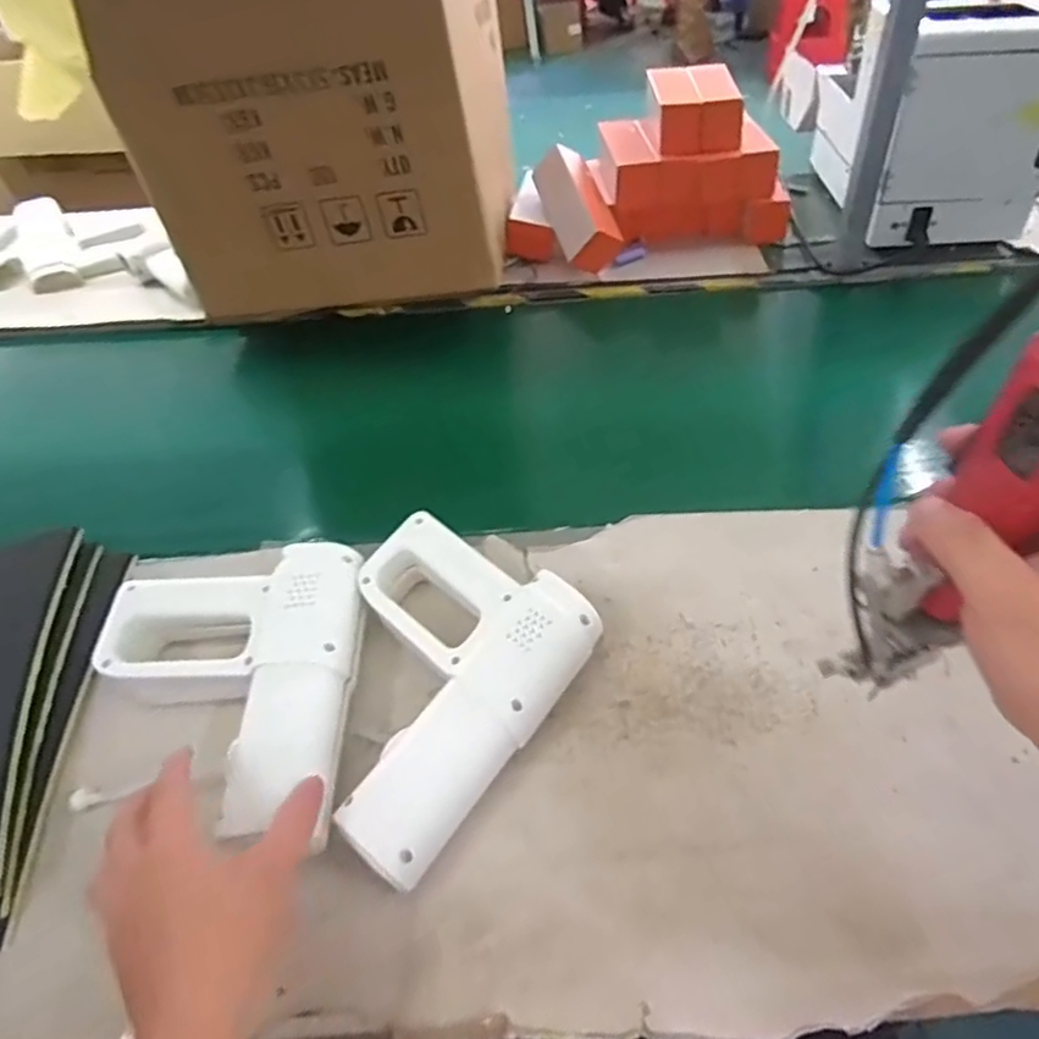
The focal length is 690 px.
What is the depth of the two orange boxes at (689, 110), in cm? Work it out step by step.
Endpoints: (651, 110), (744, 110)
Real size ≈ 13.3 cm
Apparent size = 744 - 651 = 93 px
Depth = focal length × real size / apparent size = 690 × 13.3 / 93 = 98.7 cm
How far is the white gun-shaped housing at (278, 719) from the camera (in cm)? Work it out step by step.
Endpoints: (314, 541), (314, 849)
Real size ≈ 22.0 cm
Apparent size = 849 - 541 = 308 px
Depth = focal length × real size / apparent size = 690 × 22.0 / 308 = 49.3 cm
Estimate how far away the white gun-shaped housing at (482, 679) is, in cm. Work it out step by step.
Endpoints: (553, 572), (354, 850)
Real size ≈ 24.8 cm
Apparent size = √((553 - 354)² + (850 - 572)²) = 342 px
Depth = focal length × real size / apparent size = 690 × 24.8 / 342 = 50.0 cm
